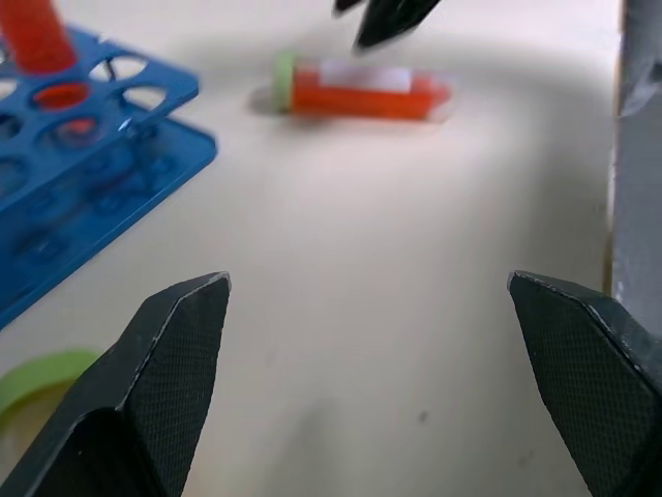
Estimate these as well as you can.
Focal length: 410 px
- camera-to-spot at pixel (169, 464) distance: 0.065m.
- distance the spot at pixel (320, 417) to the spot at pixel (183, 327): 0.089m.
- further back: the spot at pixel (260, 140) or the spot at pixel (78, 238): The spot at pixel (260, 140).
